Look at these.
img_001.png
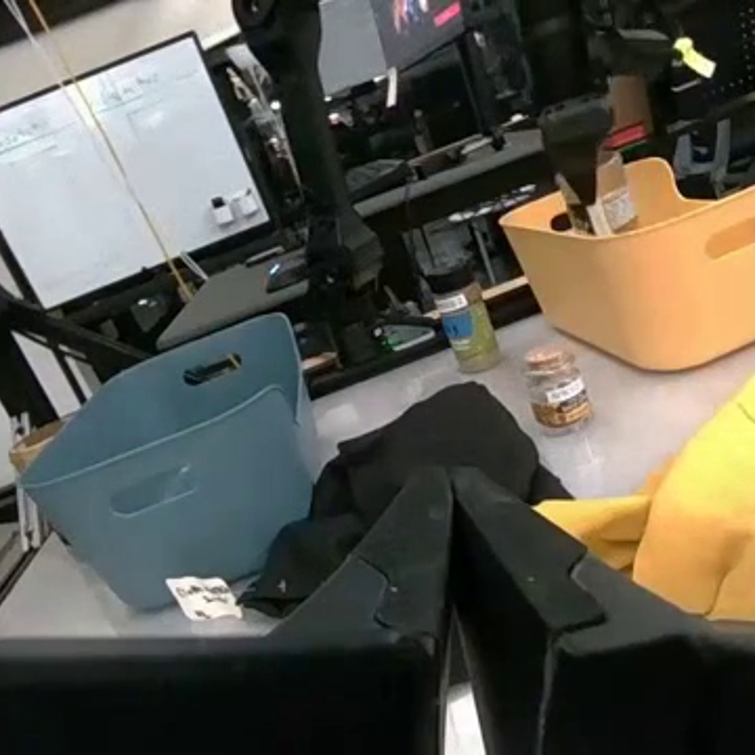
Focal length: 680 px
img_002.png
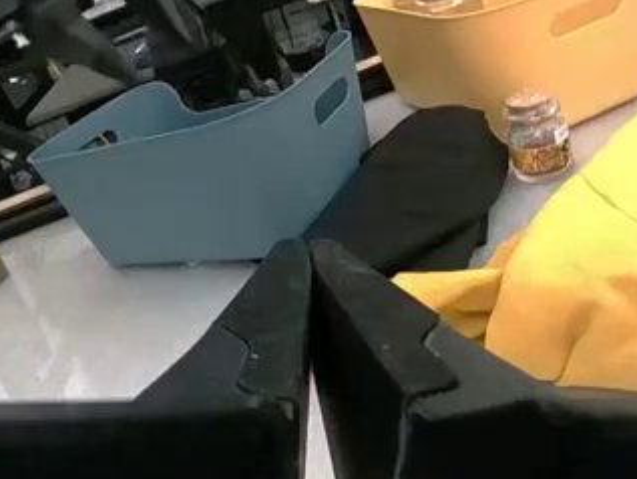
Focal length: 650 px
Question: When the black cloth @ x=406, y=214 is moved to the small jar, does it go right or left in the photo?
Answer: right

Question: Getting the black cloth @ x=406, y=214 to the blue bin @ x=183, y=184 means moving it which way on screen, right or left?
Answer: left

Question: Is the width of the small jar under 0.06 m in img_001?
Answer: yes

